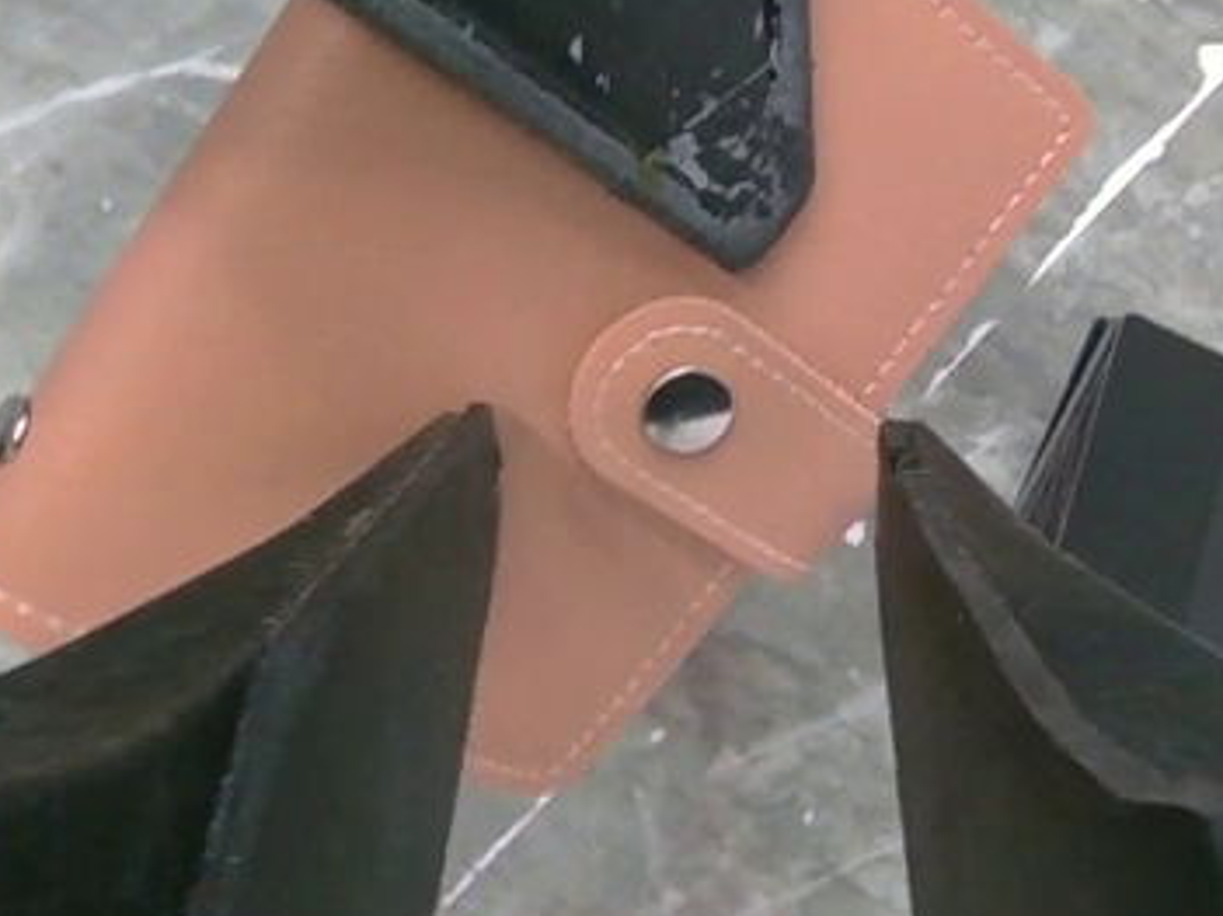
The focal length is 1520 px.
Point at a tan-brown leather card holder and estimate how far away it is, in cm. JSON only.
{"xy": [385, 269], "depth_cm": 14.3}
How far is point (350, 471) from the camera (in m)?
0.15
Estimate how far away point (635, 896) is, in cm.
30.2
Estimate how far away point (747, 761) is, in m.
0.32
